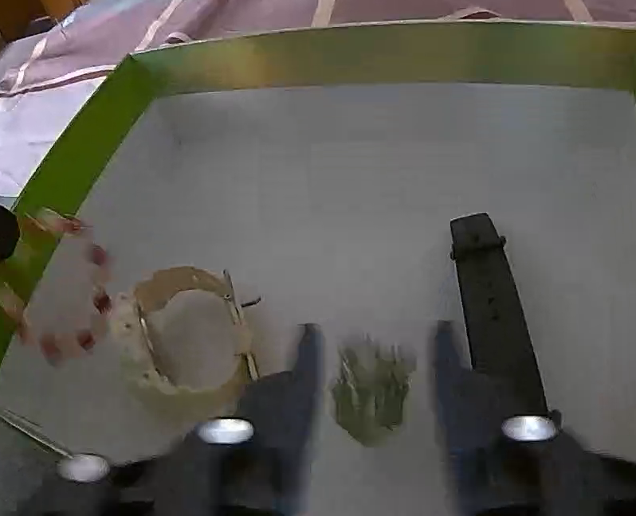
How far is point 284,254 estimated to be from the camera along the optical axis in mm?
229

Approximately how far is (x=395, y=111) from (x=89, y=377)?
0.192 meters

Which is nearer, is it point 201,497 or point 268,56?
point 201,497

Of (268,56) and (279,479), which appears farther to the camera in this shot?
(268,56)

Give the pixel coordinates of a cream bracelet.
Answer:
(183, 342)

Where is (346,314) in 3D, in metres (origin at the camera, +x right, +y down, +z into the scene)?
(0.011, 0.023, 0.203)

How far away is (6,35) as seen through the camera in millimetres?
3153

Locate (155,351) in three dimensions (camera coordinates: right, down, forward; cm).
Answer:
(-6.6, 3.8, 18.9)

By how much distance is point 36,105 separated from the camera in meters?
0.430

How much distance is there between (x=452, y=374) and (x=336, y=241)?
0.440ft

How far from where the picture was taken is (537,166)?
208 millimetres

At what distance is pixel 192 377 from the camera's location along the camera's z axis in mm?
187

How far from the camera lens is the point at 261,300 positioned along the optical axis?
8.55 inches

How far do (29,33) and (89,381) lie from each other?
3.993 m

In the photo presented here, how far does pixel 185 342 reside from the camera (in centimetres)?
19.9

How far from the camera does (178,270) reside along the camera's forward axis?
8.31 inches

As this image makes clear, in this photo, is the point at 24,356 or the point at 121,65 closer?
the point at 24,356

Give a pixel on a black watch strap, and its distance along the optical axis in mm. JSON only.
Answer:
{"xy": [489, 294], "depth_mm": 158}

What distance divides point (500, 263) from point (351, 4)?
0.294m
